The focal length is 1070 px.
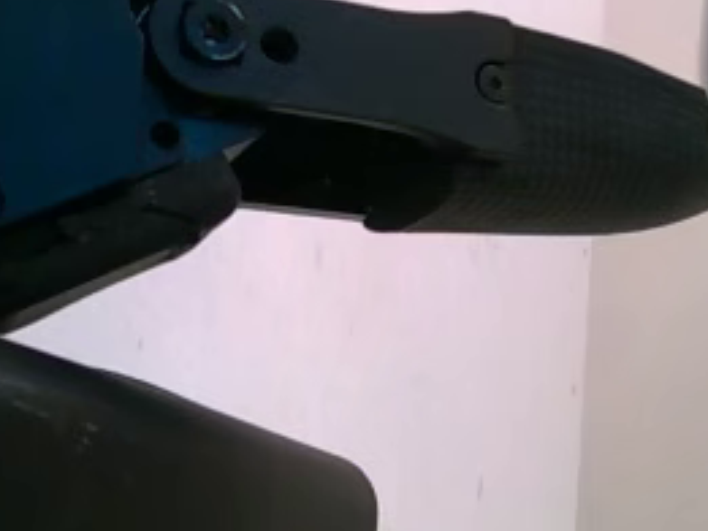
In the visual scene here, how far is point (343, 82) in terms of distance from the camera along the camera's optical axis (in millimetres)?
92

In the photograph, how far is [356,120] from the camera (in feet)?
0.300

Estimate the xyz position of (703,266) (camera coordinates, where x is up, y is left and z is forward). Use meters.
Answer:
(0.000, -0.175, 0.549)

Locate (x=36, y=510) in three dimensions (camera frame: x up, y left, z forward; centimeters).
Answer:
(-1.6, 2.1, 6.9)

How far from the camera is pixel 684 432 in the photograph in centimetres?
52.6

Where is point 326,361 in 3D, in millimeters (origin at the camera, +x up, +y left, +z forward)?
(-28, 8, 313)

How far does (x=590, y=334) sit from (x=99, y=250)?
0.499 metres

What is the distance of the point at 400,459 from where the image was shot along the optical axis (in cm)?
35.6

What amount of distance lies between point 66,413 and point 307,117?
0.033 metres

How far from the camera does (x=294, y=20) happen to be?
3.59 inches

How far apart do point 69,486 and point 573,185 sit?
56 millimetres

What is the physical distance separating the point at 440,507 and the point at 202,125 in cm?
31.6

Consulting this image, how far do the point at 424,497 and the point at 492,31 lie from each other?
29.3 cm

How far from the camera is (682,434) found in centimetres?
52.6

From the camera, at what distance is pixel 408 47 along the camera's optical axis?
0.095m

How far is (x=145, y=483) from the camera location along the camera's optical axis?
0.250ft

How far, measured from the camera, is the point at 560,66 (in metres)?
0.102

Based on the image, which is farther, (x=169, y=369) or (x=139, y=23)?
(x=169, y=369)

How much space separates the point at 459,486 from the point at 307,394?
0.394 ft
